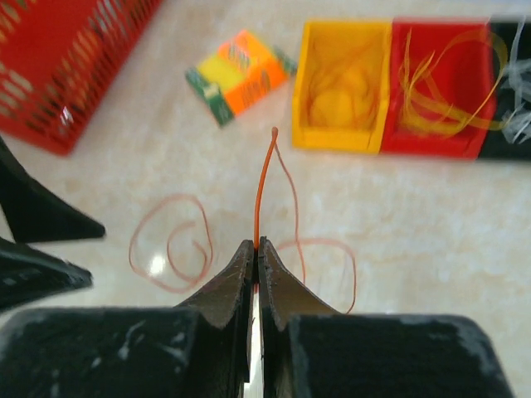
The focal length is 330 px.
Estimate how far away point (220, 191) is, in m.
0.488
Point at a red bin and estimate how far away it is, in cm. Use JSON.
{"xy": [461, 75], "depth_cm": 44.5}
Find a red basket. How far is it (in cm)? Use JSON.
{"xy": [65, 49], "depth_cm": 46.3}
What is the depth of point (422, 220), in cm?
43.1
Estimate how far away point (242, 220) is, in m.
0.469
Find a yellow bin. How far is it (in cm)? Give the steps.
Location: (342, 83)
Endpoints: (337, 149), (347, 21)
Span in the image = sqrt((347 - 337)**2 + (149 - 21)**2) = 128 px
Real span ~ 18.2 cm
Depth = focal length * real span / span in the image = 330 * 18.2 / 128 = 46.9 cm
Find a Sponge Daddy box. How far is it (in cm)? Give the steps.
Location: (246, 68)
Endpoints: (221, 45), (260, 98)
Span in the image = sqrt((260 - 221)**2 + (98 - 45)**2) = 66 px
Real span ~ 9.6 cm
Depth = focal length * real span / span in the image = 330 * 9.6 / 66 = 48.0 cm
